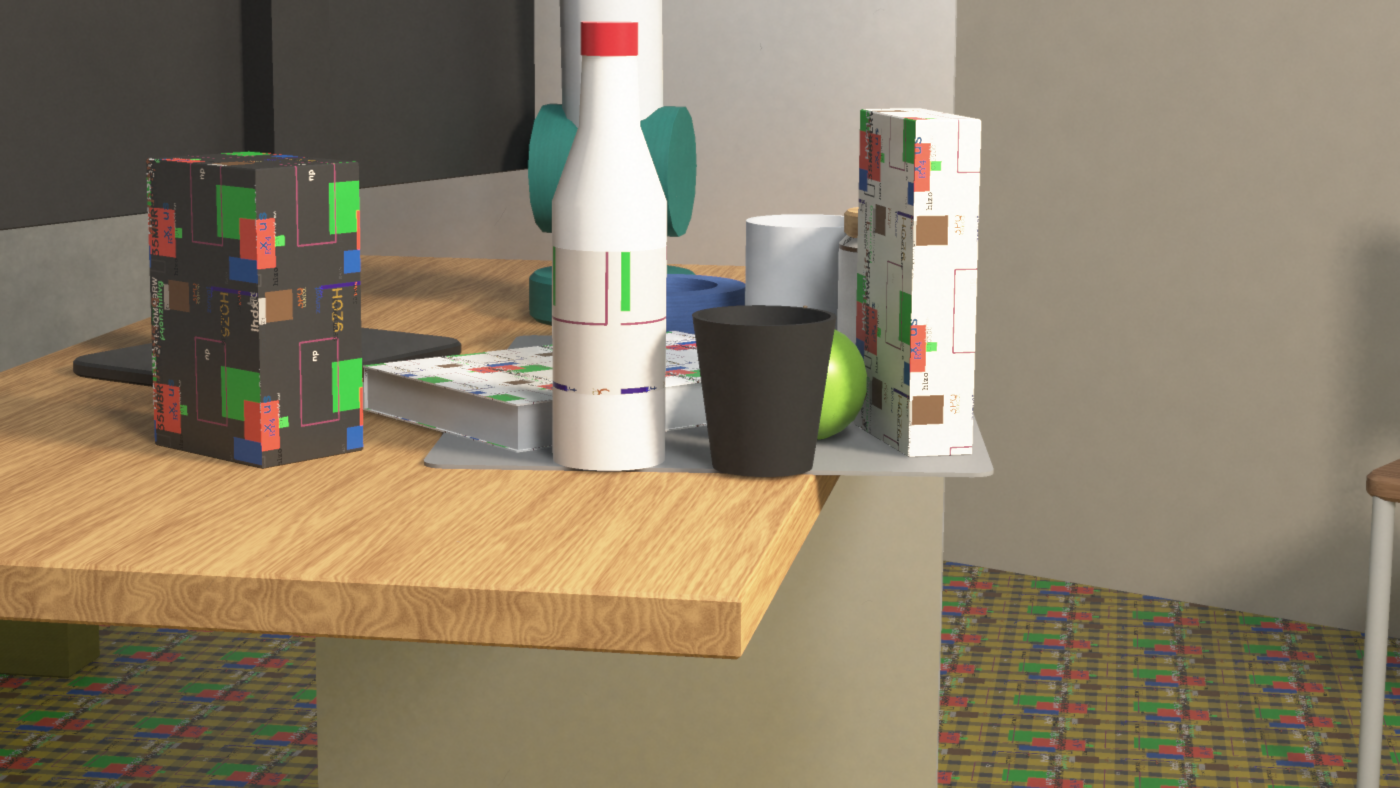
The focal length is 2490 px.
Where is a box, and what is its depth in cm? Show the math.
Location: (918, 278)
Edge pixels: (911, 457), (920, 109)
Size in pixels = sqrt((920 - 911)^2 + (457 - 109)^2) = 348 px
Real size ≈ 18.6 cm
Distance = focal length * real size / size in pixels = 2490 * 18.6 / 348 = 133.1 cm
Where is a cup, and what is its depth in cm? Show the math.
Location: (763, 385)
Edge pixels: (702, 391), (824, 391)
Size in pixels = 824 - 702 = 122 px
Real size ≈ 6.3 cm
Distance = focal length * real size / size in pixels = 2490 * 6.3 / 122 = 128.6 cm
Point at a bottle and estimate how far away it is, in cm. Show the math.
Location: (609, 271)
Edge pixels: (609, 21), (609, 470)
Size in pixels = 470 - 21 = 449 px
Real size ≈ 23.2 cm
Distance = focal length * real size / size in pixels = 2490 * 23.2 / 449 = 128.7 cm
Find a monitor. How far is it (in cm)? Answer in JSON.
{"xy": [254, 96], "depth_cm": 158.2}
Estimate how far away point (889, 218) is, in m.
1.36
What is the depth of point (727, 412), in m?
1.29
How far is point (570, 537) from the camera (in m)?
1.16
